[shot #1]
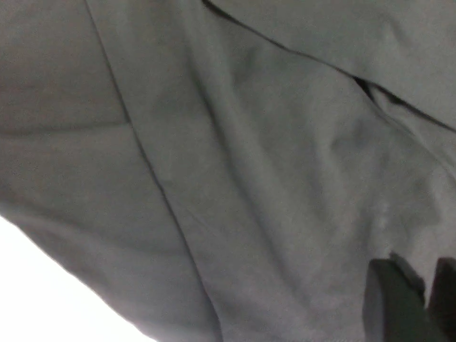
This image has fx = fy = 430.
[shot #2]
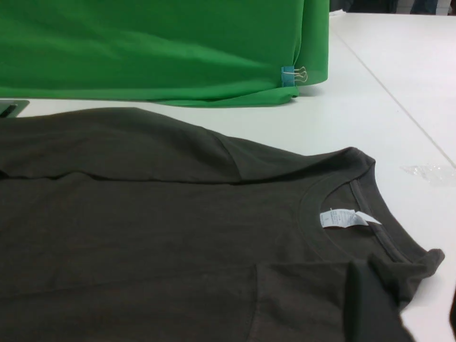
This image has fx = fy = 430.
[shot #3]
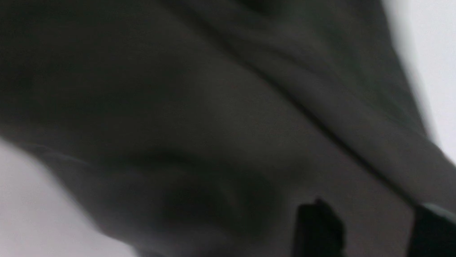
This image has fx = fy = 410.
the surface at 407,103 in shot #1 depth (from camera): 0.33 metres
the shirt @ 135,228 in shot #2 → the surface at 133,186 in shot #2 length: 0.07 metres
